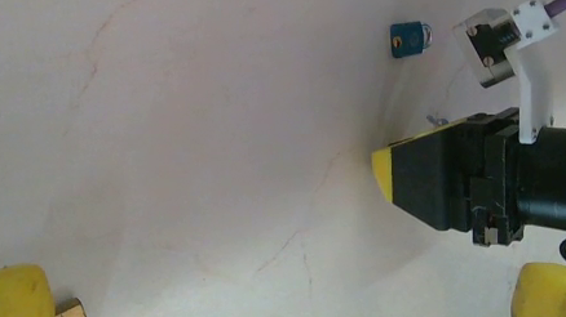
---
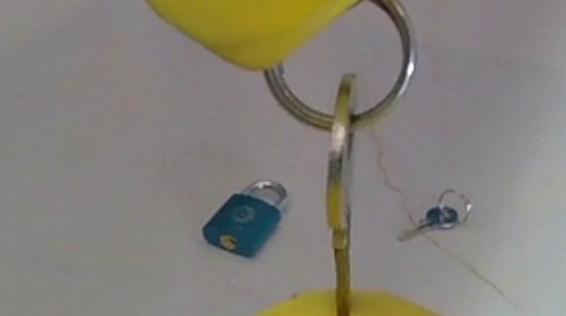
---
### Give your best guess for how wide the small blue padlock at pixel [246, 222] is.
0.025 m or so.

